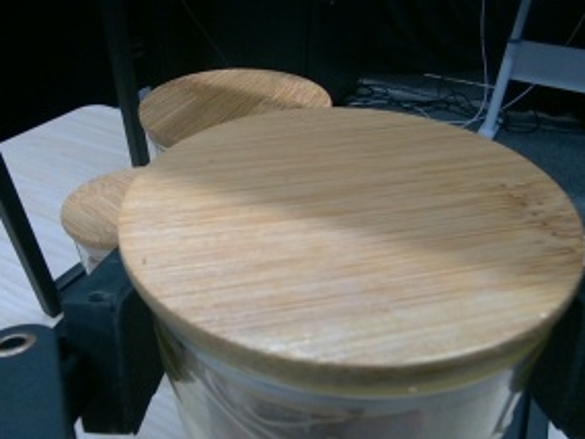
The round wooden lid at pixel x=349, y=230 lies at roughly 6.8 centimeters from the camera.
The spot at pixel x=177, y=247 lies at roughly 6.5 centimeters from the camera.
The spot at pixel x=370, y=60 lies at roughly 214.6 centimeters from the camera.
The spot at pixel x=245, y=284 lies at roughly 5.9 centimeters from the camera.
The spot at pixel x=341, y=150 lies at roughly 8.8 centimeters from the camera.
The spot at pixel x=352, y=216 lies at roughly 7.1 centimeters from the camera.
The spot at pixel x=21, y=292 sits 31.4 centimeters from the camera.
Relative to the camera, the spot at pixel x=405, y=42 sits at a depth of 202.8 centimeters.
